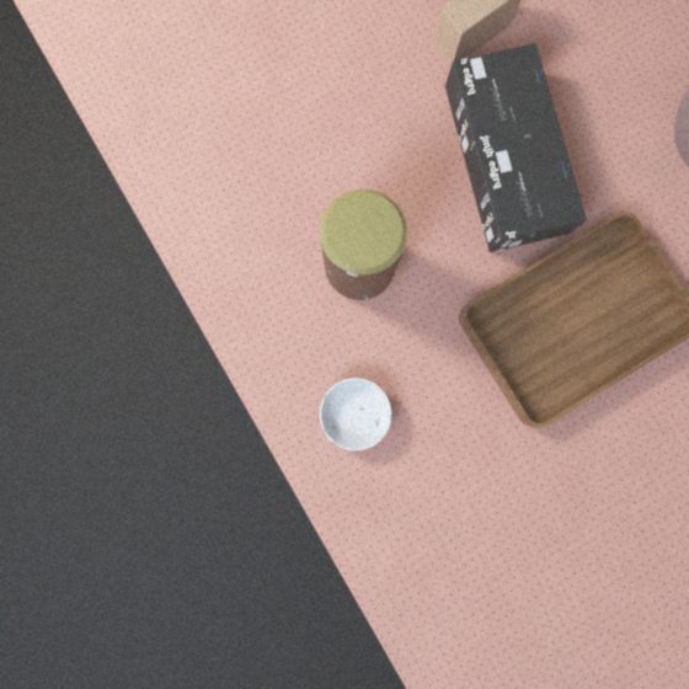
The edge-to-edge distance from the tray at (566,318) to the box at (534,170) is 7 millimeters.
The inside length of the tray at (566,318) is 180 millimeters.
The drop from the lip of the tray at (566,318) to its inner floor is 15 millimeters.
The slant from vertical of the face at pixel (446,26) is 1 degree.
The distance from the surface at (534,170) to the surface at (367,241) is 189 millimeters.
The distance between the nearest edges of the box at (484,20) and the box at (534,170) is 17 millimeters.
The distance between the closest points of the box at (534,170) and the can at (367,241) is 89 millimeters.
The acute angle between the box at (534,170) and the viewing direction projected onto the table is 13 degrees.
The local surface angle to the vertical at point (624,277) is 90 degrees.
